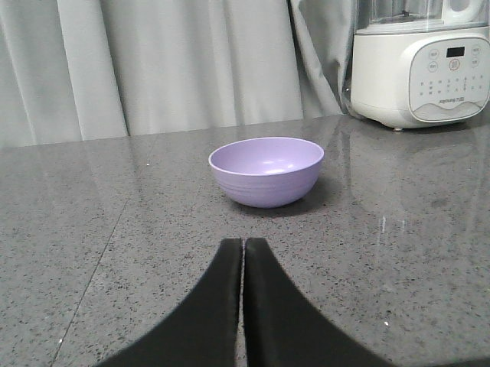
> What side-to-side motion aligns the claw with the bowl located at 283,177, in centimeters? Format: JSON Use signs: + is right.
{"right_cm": 4.2}
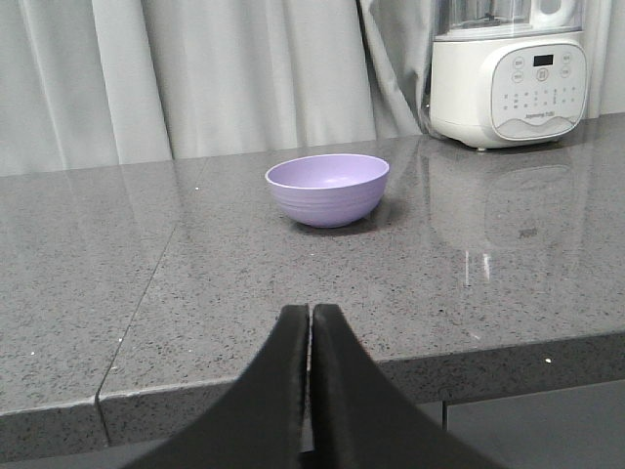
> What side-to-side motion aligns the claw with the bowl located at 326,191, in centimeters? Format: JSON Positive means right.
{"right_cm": 1.7}
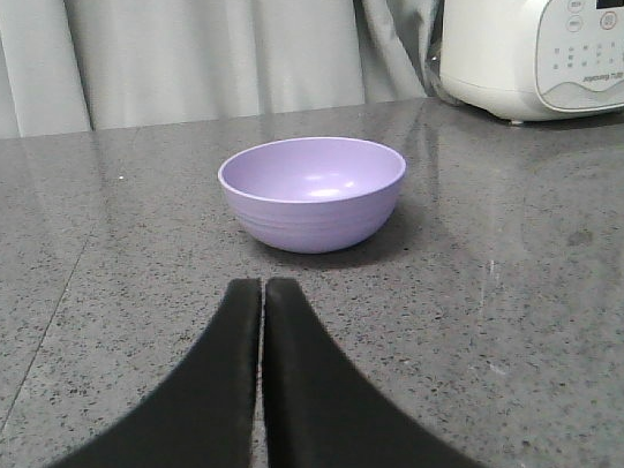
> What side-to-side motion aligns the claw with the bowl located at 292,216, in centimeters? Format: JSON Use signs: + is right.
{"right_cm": 2.0}
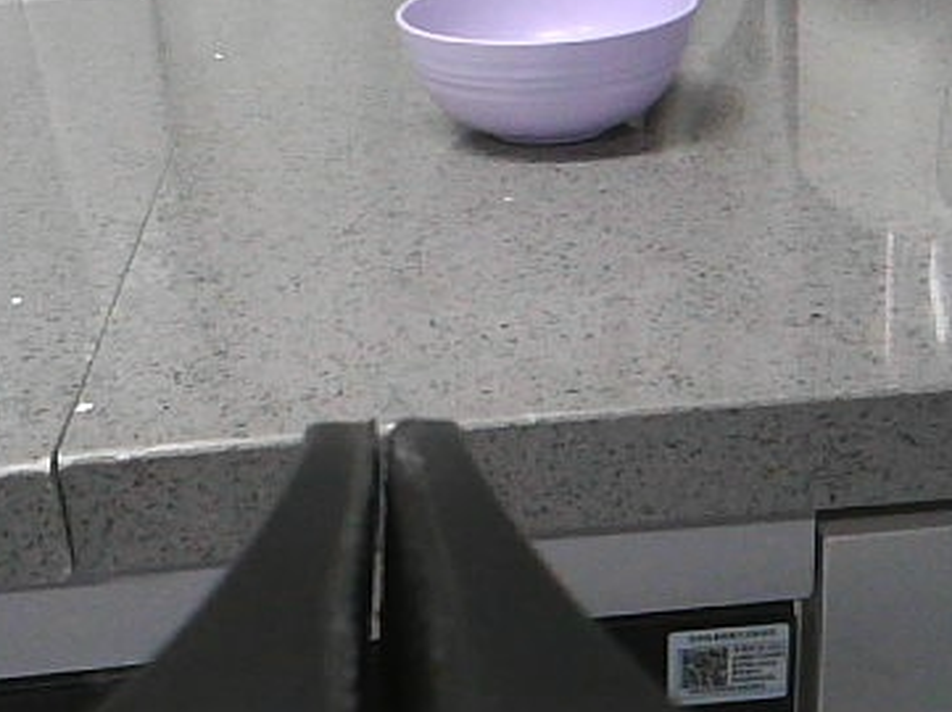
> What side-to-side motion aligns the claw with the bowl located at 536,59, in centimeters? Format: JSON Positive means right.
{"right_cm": 6.5}
